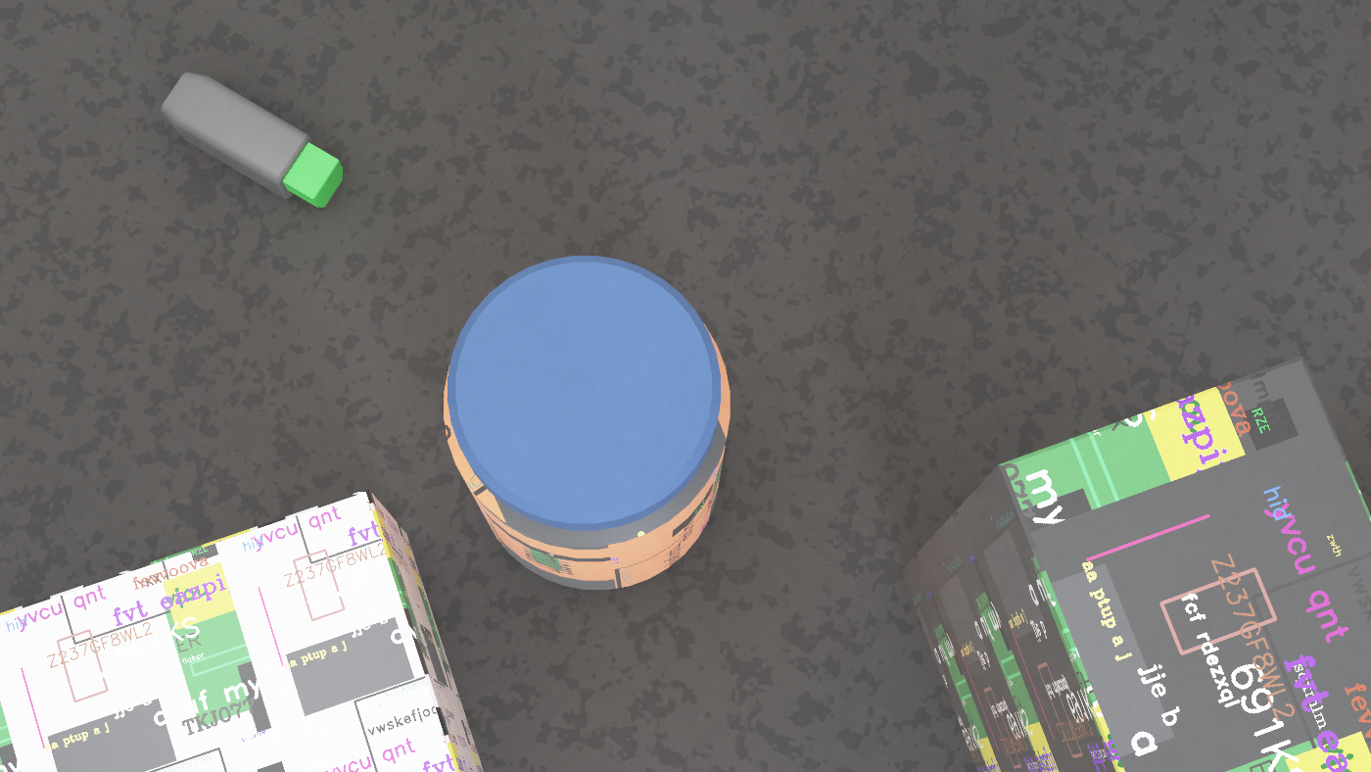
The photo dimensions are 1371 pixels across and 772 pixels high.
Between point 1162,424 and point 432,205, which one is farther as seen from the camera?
point 432,205

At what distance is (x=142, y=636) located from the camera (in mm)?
487

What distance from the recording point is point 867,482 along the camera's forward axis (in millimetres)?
575

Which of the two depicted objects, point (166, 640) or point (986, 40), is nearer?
point (166, 640)

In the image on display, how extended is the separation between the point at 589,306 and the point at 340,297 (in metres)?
0.137

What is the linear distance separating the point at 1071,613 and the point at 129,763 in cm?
21.7

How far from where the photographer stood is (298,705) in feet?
1.589

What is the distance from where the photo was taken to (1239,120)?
23.50 inches

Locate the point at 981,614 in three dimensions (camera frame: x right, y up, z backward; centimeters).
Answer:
(6.6, -5.1, -47.6)

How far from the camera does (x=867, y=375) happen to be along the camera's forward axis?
581 millimetres

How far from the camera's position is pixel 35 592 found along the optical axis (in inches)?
22.30

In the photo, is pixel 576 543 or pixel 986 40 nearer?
pixel 576 543

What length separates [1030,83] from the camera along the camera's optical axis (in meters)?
0.598

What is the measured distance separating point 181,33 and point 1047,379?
25.8 cm

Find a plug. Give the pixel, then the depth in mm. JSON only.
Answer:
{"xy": [251, 140], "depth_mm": 573}

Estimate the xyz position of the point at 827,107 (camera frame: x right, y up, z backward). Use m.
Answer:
(0.040, 0.077, -0.596)

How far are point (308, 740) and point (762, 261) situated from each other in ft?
0.614

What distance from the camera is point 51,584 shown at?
1.860ft
